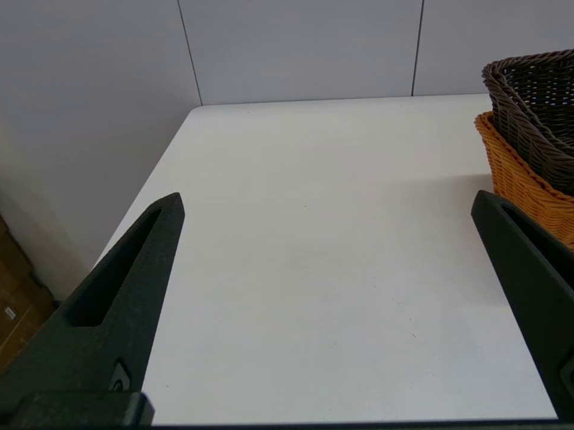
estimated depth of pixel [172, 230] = 11 cm
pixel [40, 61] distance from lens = 68 cm
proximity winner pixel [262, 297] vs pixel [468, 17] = pixel [262, 297]
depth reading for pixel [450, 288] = 36 cm
